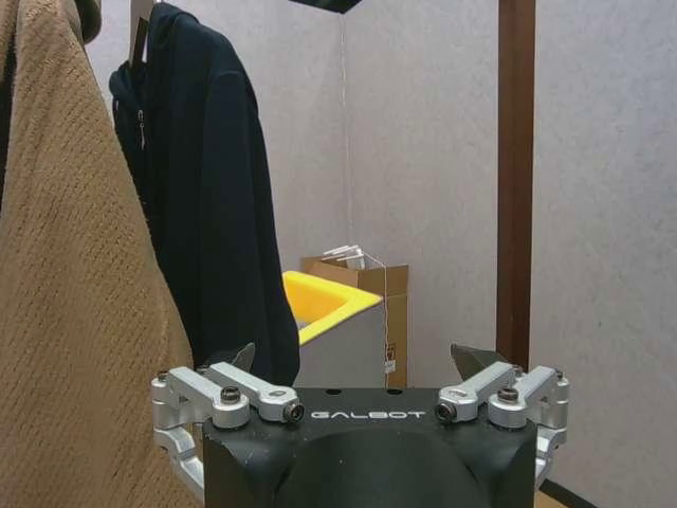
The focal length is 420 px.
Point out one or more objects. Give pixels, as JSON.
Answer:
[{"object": "yellow chair", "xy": [318, 300]}, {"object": "tan coat", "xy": [74, 295]}, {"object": "cardboard box", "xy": [370, 276]}, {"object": "garment", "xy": [218, 222]}]

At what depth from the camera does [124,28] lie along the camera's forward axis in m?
1.689

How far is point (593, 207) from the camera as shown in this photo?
110.7 centimetres

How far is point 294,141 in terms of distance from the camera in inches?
80.39
